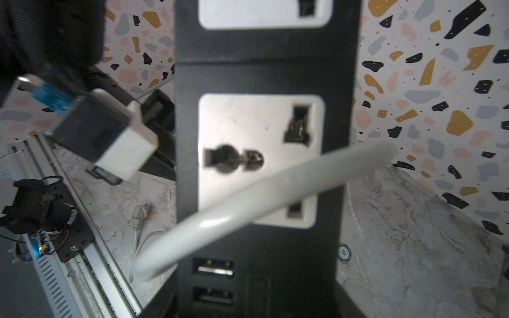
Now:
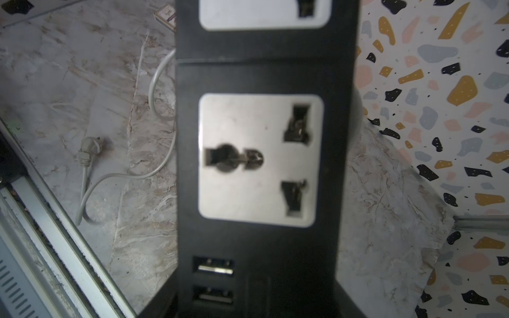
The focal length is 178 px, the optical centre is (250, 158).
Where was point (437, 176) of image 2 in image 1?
[467, 204]
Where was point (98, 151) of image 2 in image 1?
[145, 215]
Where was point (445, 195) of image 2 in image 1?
[484, 222]
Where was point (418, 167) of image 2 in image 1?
[444, 195]
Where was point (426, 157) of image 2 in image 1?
[448, 185]
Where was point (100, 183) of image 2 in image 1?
[146, 240]
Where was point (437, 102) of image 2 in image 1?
[439, 134]
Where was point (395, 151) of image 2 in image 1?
[414, 182]
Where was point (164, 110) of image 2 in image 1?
hidden
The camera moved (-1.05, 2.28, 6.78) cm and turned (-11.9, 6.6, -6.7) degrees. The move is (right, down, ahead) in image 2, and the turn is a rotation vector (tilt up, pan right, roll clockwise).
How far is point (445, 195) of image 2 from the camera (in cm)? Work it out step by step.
Same point in image 1: (484, 222)
Lens distortion: small
Without the rotation = (484, 222) rotated by (11.9, -6.6, 6.7) degrees = (419, 198)
Disparity in x = 419 - 445 = -26 px
Pixels from centre = 419 - 250 = 169 px
Depth = (focal length · move right - pixels from centre · move ahead) / disparity = (178 · (-1.05) - 169 · 6.78) / (-26) = (-186.9 - 1145.82) / (-26) = -1332.72 / (-26) = 51.3 cm
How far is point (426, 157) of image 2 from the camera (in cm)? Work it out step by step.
Same point in image 1: (448, 185)
Lens distortion: small
Without the rotation = (448, 185) rotated by (11.9, -6.6, 6.7) degrees = (402, 166)
Disparity in x = 402 - 426 = -24 px
Pixels from centre = 402 - 250 = 152 px
Depth = (focal length · move right - pixels from centre · move ahead) / disparity = (178 · (-1.05) - 152 · 6.78) / (-24) = (-186.9 - 1030.56) / (-24) = -1217.46 / (-24) = 50.7 cm
